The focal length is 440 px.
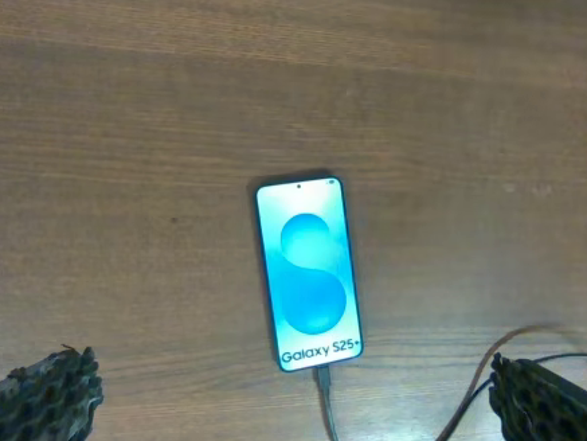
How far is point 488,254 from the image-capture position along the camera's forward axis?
0.412m

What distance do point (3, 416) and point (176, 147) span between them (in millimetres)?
301

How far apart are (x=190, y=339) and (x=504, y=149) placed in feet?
1.105

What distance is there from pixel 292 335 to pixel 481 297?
0.188 m

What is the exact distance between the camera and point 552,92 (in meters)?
0.426

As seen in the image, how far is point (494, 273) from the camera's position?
41.4 cm

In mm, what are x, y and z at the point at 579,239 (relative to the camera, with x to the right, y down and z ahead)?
(292, 20, 435)

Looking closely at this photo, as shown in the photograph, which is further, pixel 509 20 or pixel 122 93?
pixel 509 20

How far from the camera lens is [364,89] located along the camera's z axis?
15.12 inches

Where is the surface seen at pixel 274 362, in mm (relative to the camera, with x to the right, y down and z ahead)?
(-16, 121, 370)

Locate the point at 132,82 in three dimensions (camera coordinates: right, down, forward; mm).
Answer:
(-126, -108, 344)

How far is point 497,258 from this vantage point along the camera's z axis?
0.415 m

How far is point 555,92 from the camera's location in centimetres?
42.7

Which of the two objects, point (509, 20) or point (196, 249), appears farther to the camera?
point (509, 20)

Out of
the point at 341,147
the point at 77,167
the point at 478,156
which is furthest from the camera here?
the point at 478,156

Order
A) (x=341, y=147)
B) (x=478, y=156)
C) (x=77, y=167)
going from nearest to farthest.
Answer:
(x=77, y=167)
(x=341, y=147)
(x=478, y=156)

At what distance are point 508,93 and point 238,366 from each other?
1.167ft

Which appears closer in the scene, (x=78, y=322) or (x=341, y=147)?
(x=78, y=322)

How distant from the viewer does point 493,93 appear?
412mm

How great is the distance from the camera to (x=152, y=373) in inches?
13.76

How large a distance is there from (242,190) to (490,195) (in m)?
0.236

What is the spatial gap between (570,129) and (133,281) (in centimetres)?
43.7

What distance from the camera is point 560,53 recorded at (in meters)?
0.428
